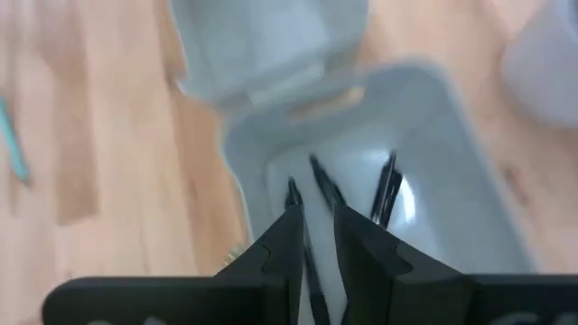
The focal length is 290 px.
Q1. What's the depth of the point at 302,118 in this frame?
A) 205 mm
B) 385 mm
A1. A

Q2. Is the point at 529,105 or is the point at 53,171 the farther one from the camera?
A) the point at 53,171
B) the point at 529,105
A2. A

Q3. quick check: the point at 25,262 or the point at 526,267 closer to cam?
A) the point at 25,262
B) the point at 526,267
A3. B

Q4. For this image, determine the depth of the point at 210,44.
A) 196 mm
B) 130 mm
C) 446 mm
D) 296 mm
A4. D

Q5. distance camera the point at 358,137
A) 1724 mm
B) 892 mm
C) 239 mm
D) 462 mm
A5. C

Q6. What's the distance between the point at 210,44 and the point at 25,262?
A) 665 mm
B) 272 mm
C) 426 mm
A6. B

